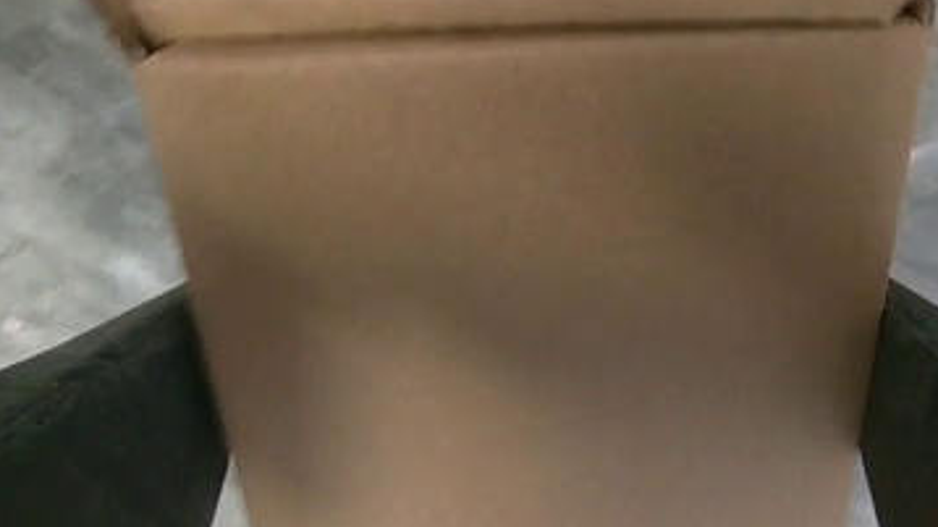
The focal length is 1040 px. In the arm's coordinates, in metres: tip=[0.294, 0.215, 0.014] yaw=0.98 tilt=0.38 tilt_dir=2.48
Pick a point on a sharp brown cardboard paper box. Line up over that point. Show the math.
Sharp brown cardboard paper box: at (535, 192)
Where the gripper would land: (543, 294)
Offset right in the image ~ 0.001 m
Offset up in the image ~ 0.029 m
Image right, in the arm's axes = (cos(yaw), sin(yaw)) = (cos(0.98), sin(0.98)) = (0.557, 0.830)
Image up, in the arm's axes = (-sin(yaw), cos(yaw)) = (-0.830, 0.557)
Move = offset right * image right + offset up * image up = 0.001 * (0.557, 0.830) + 0.029 * (-0.830, 0.557) = (-0.024, 0.017) m
Goal = tip + move = (0.294, 0.215) + (-0.024, 0.017) = (0.270, 0.232) m
Length of the move = sqrt((-0.024)**2 + 0.017**2) = 0.029 m
Already lined up (within 0.02 m)? 0.029 >= 0.02, so no
